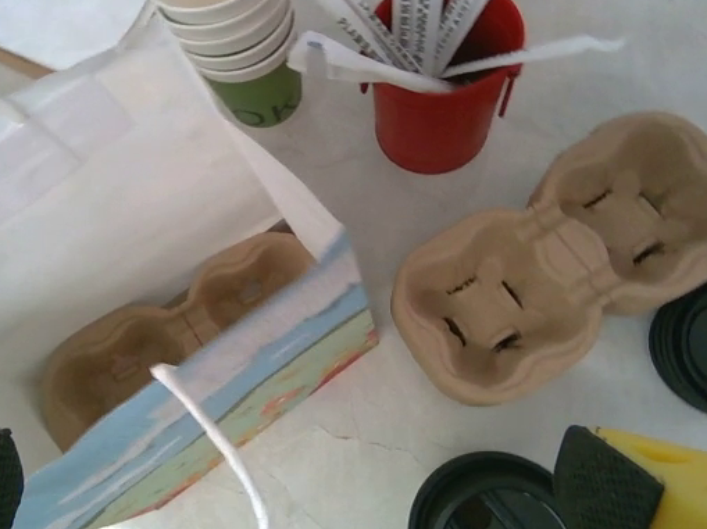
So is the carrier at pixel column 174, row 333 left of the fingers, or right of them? It's left for the carrier at pixel column 174, row 333.
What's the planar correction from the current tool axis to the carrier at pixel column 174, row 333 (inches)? Move the gripper 3.0 in to the left and 5.8 in down.
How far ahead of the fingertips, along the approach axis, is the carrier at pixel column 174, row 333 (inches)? Around 9.9 in to go.
